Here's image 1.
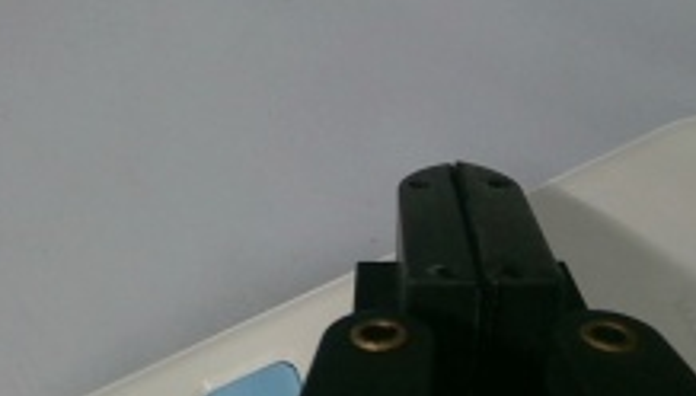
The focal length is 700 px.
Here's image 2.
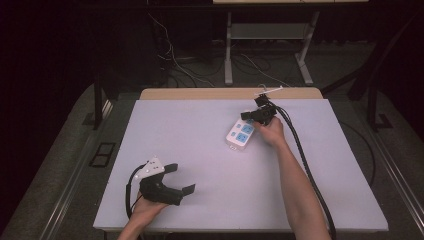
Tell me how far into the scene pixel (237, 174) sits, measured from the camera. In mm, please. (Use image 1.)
175

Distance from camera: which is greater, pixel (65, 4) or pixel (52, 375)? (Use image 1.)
pixel (65, 4)

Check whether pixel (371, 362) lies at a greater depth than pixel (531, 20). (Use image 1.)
No

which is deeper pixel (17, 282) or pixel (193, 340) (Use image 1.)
pixel (17, 282)

